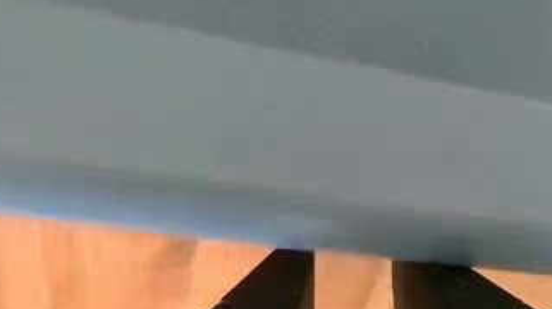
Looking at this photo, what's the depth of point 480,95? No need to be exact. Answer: That's 11 cm.
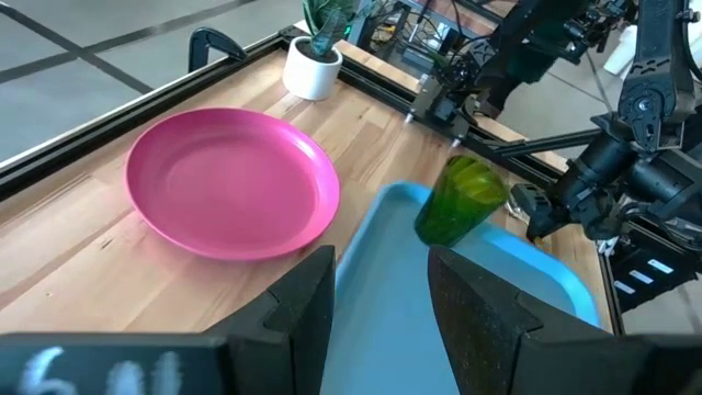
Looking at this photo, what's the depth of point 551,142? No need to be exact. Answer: That's 68 cm.
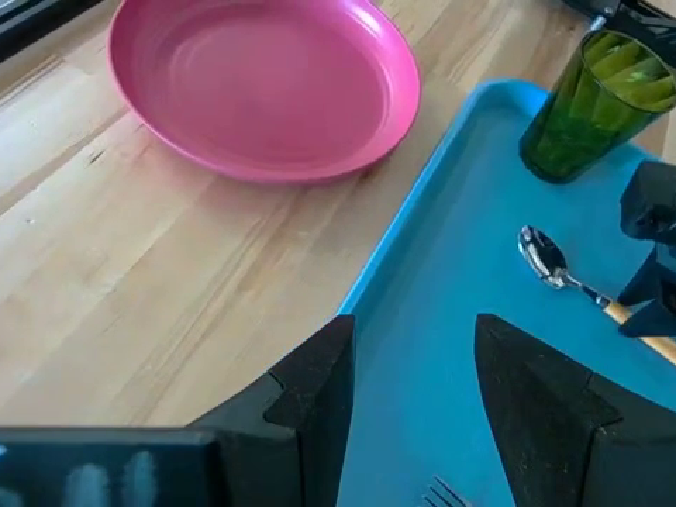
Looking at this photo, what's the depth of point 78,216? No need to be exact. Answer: That's 33 cm.
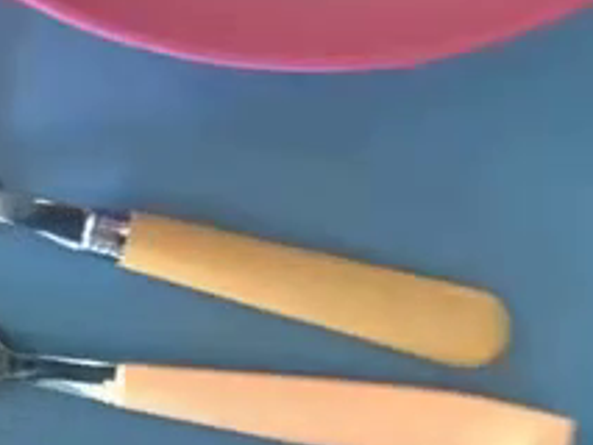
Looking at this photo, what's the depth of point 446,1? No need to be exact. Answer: That's 20 cm.
